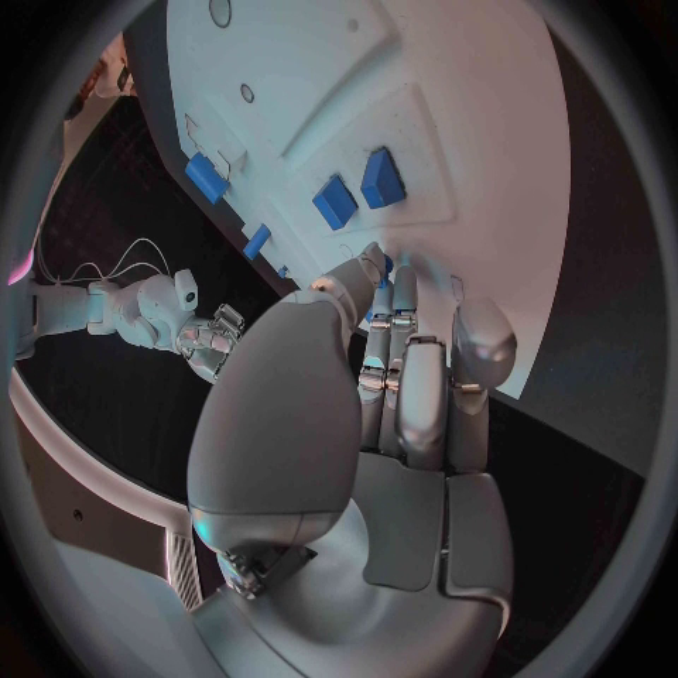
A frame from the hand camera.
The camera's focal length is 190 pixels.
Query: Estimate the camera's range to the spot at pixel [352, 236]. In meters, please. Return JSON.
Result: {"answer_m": 0.148}
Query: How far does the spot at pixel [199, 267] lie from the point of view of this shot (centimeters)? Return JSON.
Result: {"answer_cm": 56.7}
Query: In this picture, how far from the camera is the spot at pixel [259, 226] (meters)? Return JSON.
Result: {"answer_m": 0.227}
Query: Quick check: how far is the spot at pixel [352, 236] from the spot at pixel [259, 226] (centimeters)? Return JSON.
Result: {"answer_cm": 15.4}
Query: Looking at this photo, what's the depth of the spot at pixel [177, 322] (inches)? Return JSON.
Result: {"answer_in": 9.3}
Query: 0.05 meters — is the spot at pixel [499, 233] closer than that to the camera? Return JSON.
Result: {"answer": false}
